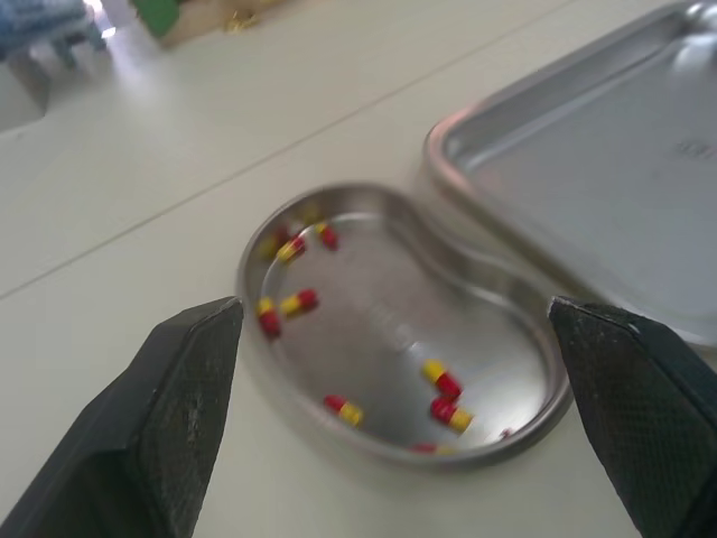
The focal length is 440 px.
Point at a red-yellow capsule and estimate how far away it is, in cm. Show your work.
Location: (352, 414)
Endpoints: (325, 396), (361, 420)
Size in pixels = √((361 - 325)² + (420 - 396)²) = 43 px
True size ≈ 2.1 cm
Depth = focal length × true size / size in pixels = 440 × 2.1 / 43 = 21.5 cm
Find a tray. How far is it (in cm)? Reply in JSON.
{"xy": [407, 297], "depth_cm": 24.2}
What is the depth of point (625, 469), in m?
0.075
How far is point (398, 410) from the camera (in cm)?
20.1
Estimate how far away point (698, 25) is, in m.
0.388
